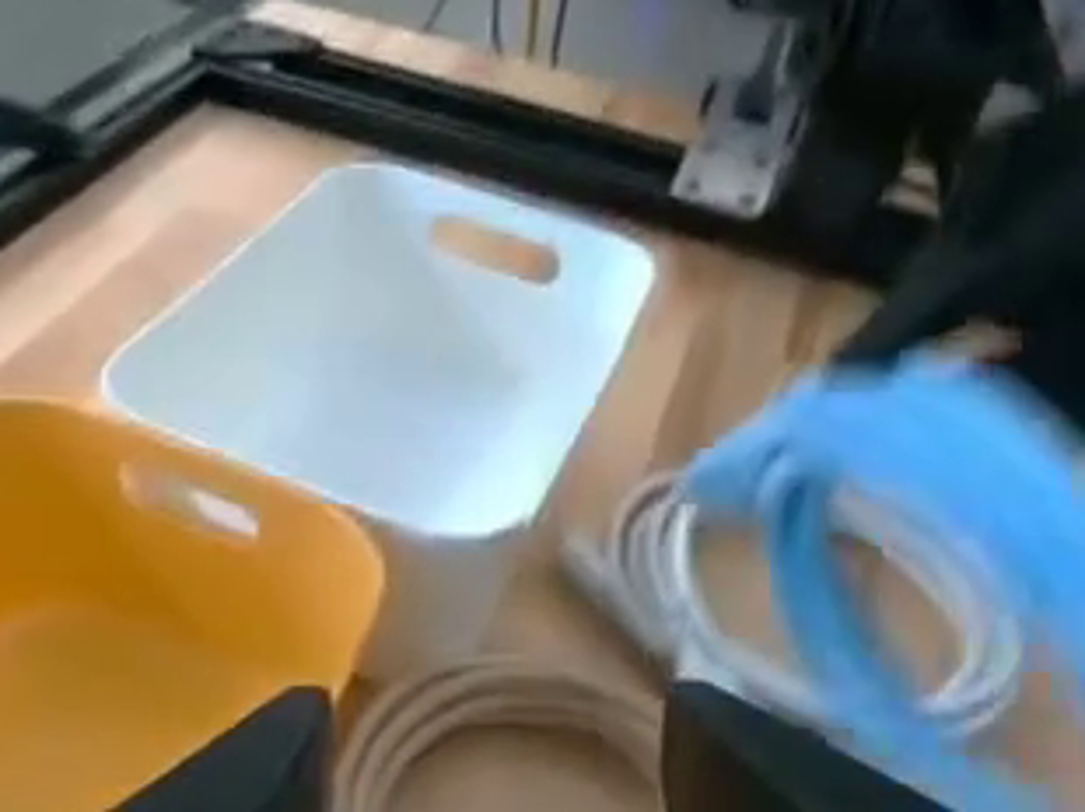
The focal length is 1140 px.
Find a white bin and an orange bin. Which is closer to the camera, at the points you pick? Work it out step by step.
White bin: pixel (383, 365), depth: about 49.7 cm
Orange bin: pixel (64, 589), depth: about 37.4 cm
Compare the depths: 37.4 < 49.7
Answer: orange bin
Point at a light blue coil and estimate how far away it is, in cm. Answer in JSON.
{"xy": [925, 435], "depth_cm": 15.5}
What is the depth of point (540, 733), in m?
0.371
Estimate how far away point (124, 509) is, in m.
0.348
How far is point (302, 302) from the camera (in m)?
0.466
